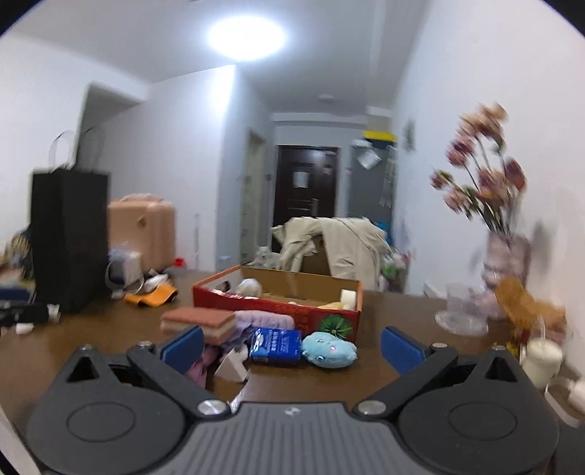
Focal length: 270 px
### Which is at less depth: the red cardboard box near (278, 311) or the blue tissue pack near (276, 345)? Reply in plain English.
The blue tissue pack is closer to the camera.

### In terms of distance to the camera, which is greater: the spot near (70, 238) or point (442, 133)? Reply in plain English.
That's point (442, 133).

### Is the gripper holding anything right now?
No, the gripper's jaws are open and don't appear to be holding anything.

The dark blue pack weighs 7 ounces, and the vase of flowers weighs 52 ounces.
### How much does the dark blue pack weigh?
7 ounces

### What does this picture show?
It shows a robot gripper's view of a cluttered brown surface in a bright white room, with an open box and various small items in front of a dark door.

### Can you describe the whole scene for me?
Two black gripper jaws reach in from the bottom of a room with white walls and a brown surface covered in assorted items. In the middle is an open reddish-brown box with cloth-like items draped at its back, and smaller things, including a dark blue pack, are gathered in front of it. A tall dark object stands on the left, a vase of pinkish flowers is on the right, and a dark door is in the background.

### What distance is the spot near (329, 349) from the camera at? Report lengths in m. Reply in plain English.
About 0.39 meters from the camera.

